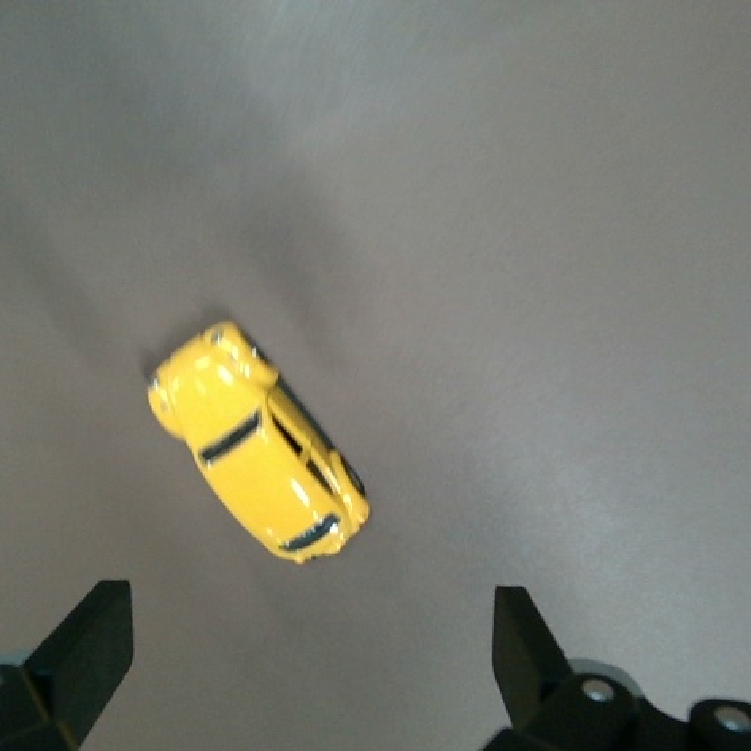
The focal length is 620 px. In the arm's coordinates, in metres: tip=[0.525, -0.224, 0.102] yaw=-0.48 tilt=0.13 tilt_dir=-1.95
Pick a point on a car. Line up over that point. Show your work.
Car: at (218, 396)
Going straight down, the gripper lands at: (323, 502)
Gap right in the image ≈ -0.039 m
Gap up in the image ≈ 0.043 m
Image right, in the arm's axes = (cos(yaw), sin(yaw)) = (cos(-0.48), sin(-0.48)) = (0.887, -0.462)
Image up, in the arm's axes = (-sin(yaw), cos(yaw)) = (0.462, 0.887)
Move = gap right × image right + gap up × image up = -0.039 × (0.887, -0.462) + 0.043 × (0.462, 0.887) = (-0.015, 0.056) m
New position = tip + move = (0.525, -0.224) + (-0.015, 0.056) = (0.510, -0.168) m
Distance to move = √((-0.015)² + 0.056²) = 0.058 m
Lined up to begin with (within 0.02 m)? 0.058 ≥ 0.02, so no
